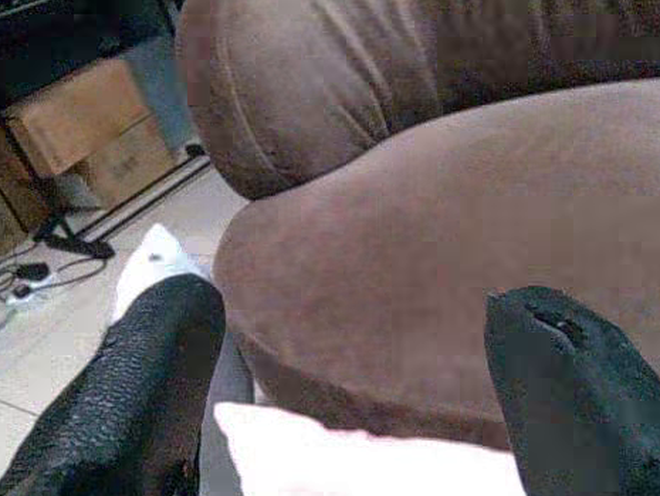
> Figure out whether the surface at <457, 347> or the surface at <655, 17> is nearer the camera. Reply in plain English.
Pretty sure it's the surface at <457, 347>.
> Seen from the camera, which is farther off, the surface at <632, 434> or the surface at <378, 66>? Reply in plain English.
Farther: the surface at <378, 66>
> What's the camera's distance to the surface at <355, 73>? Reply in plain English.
Roughly 0.748m.
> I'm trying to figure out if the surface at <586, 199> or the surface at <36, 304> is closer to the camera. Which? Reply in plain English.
The surface at <586, 199> is closest.
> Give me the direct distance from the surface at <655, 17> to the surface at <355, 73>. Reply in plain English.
Just about 0.347m.
